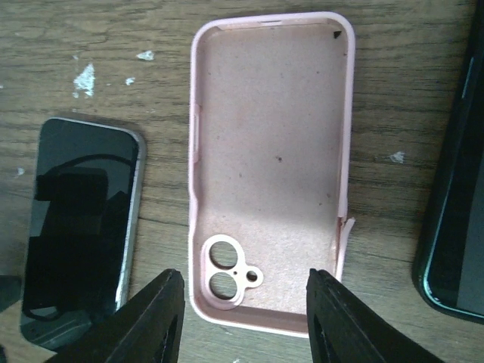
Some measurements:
Q1. Camera distance of the phone at x=89, y=162?
A1. about 6.7 in

Q2. Camera distance of the pink case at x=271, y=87?
A2. about 5.8 in

Q3. The phone at x=89, y=162 sideways from the fingers: how far?
A3. 3.6 in to the left

Q4. Do I correct left or right to get aligned with the pink case?
A4. right

Q5. How much up-down offset separates the pink case from the TCP's approach line in the tool frame?
A5. 2.0 in up

